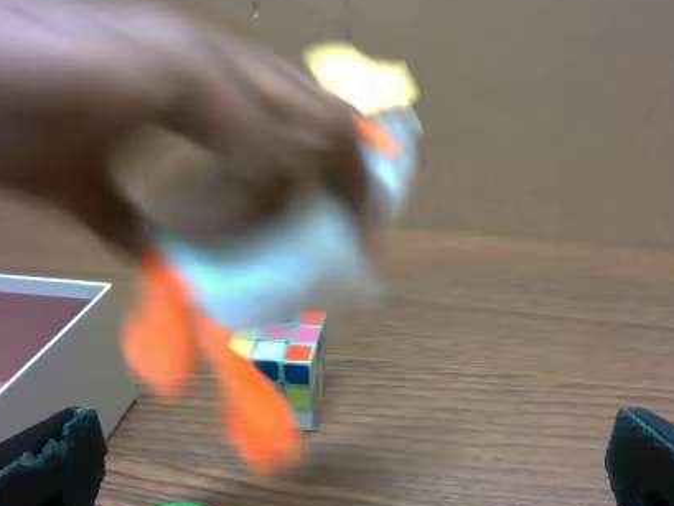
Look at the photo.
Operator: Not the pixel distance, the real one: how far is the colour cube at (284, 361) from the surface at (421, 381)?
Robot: approx. 115 mm
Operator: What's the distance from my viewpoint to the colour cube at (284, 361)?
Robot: approx. 331 mm
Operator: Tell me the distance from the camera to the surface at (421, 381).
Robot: approx. 391 mm
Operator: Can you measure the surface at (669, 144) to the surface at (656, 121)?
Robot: approx. 30 mm
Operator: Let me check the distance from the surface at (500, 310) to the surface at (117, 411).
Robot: approx. 319 mm
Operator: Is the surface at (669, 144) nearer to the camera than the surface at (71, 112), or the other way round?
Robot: the surface at (71, 112)
